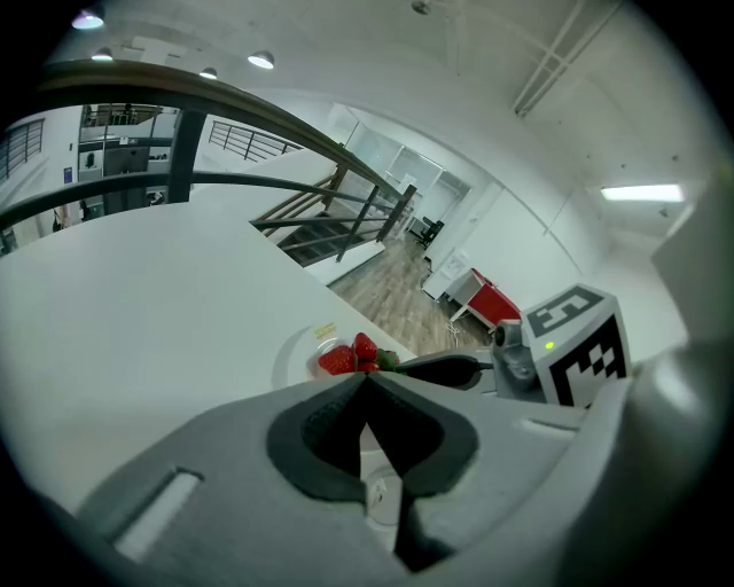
Out of the point at x=500, y=206 and the point at x=271, y=274, the one further from the camera is the point at x=500, y=206.
The z-distance from the camera to the point at x=513, y=312 is 2.07 m.
Comparing the point at x=436, y=193 and the point at x=272, y=359, the smaller distance from the camera belongs to the point at x=272, y=359.
Between the point at x=432, y=178 and the point at x=416, y=146, the one that comes first in depth is the point at x=416, y=146.
